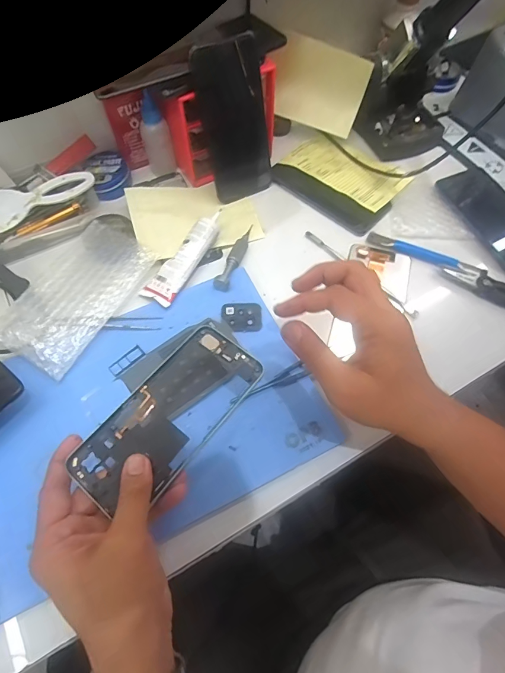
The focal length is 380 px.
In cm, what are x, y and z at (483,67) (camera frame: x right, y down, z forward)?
(32.6, -37.9, 53.7)

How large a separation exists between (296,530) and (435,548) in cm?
61.5

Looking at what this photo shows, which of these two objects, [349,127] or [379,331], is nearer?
[379,331]

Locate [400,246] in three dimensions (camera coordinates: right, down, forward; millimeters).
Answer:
(177, -108, 453)

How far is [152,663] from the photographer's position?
0.235m

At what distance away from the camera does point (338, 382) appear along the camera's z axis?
277mm

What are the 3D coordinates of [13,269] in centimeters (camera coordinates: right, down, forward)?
(-27.6, -7.7, 44.0)

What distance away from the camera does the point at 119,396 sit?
37.1 cm

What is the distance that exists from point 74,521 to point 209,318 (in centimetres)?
21.7

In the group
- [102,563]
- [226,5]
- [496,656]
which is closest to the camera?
[102,563]

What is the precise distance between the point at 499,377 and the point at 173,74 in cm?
120.0

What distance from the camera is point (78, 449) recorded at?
0.303m

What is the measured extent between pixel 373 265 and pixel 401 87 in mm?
264

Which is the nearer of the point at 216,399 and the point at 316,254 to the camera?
the point at 216,399

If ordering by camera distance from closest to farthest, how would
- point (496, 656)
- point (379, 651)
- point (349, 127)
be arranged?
point (496, 656)
point (379, 651)
point (349, 127)

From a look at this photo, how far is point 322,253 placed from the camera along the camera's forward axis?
45.7cm

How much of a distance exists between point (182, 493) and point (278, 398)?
0.408 feet

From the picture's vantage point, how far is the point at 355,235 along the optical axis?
0.471m

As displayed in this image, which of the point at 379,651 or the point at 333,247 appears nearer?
the point at 379,651

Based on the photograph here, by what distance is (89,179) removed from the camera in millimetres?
465

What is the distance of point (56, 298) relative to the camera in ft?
1.296

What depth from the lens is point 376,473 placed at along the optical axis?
503mm

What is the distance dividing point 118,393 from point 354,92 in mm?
468
